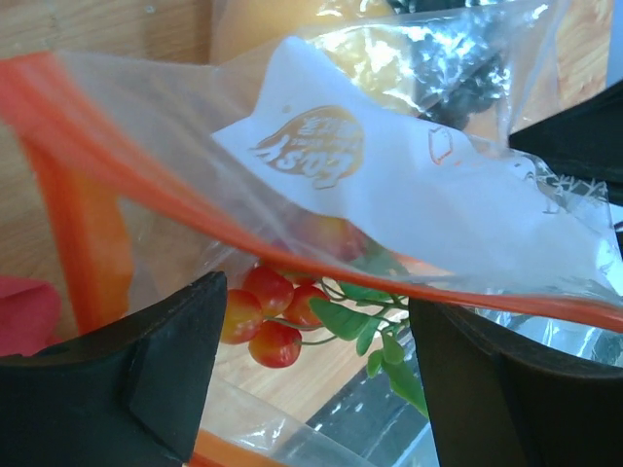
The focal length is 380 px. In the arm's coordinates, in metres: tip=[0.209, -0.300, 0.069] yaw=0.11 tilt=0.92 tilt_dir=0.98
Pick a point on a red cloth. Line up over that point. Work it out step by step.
Red cloth: pixel (29, 302)
Going straight down, the gripper lands at: (240, 251)
Offset right in the image ≈ -0.089 m
Offset up in the image ≈ 0.002 m
Image right, in the arm's axes = (cos(yaw), sin(yaw)) = (cos(0.11), sin(0.11)) = (0.994, 0.110)
Image up, in the arm's axes = (-sin(yaw), cos(yaw)) = (-0.110, 0.994)
Move = offset right × image right + offset up × image up = -0.089 × (0.994, 0.110) + 0.002 × (-0.110, 0.994) = (-0.089, -0.008) m
Target = tip + move = (0.209, -0.300) + (-0.089, -0.008) = (0.120, -0.308) m
Length of the move = √((-0.089)² + (-0.008)²) = 0.089 m
Lined up before the move (within 0.02 m)? 0.089 ≥ 0.02, so no
